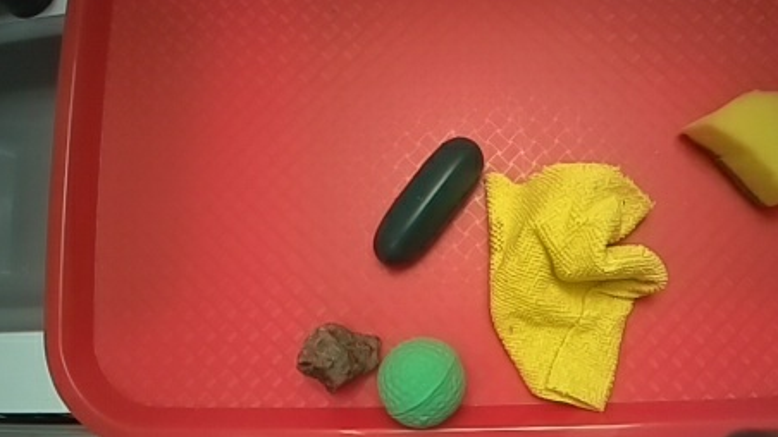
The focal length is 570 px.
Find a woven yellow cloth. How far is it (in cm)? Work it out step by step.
Position in the image: (567, 286)
Opposite edges: (573, 163), (583, 406)
Apparent span = √((583 − 573)² + (406 − 163)²) = 243 px
True span ≈ 11.4 cm
Distance from the camera = focal length × true span ÷ apparent span = 570 × 11.4 ÷ 243 = 26.7 cm
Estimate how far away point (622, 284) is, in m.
0.266
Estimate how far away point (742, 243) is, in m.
0.284
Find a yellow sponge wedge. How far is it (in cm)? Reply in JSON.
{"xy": [754, 135], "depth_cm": 25.7}
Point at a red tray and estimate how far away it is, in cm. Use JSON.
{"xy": [279, 36], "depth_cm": 29.6}
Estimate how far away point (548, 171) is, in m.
0.261
